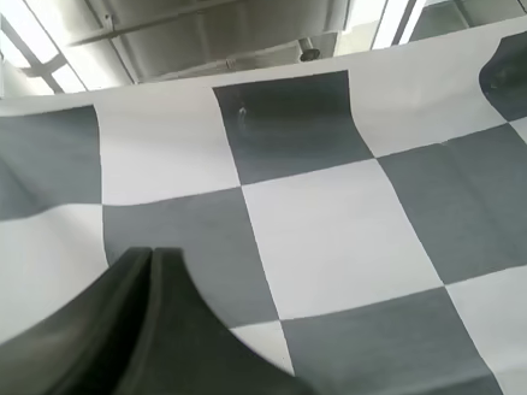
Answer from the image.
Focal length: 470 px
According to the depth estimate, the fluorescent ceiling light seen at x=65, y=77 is 263.2 centimeters from the camera.
